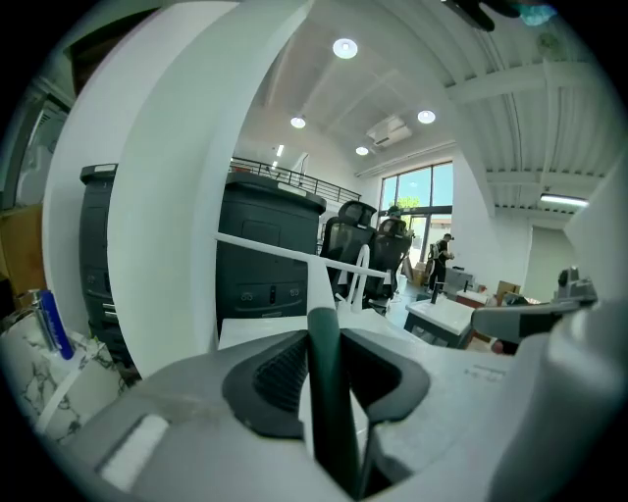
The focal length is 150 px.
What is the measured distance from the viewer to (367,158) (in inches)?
233.01

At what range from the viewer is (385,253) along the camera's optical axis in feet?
4.601

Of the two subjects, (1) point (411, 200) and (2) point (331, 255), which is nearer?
(2) point (331, 255)

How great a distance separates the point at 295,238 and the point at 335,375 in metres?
0.619

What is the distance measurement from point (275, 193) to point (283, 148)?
6.032 metres

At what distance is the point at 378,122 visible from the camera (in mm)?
4033

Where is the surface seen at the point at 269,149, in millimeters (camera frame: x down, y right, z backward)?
(-4035, -1841, -4897)

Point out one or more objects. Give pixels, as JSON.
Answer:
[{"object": "blade", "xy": [271, 252]}, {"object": "dark green handle", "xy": [327, 393]}]

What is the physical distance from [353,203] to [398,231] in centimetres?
66.5

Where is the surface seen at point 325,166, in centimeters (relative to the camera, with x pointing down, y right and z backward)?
(-377.5, 36.4, -584.0)

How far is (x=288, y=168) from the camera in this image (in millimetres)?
5572

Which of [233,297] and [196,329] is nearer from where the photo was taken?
[196,329]

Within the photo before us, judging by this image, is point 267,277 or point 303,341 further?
point 267,277

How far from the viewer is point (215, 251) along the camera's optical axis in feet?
1.366

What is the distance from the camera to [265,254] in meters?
0.585

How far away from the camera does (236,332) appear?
0.406 m

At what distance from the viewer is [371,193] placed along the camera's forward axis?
250.37 inches

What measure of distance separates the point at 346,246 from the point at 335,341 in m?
1.106
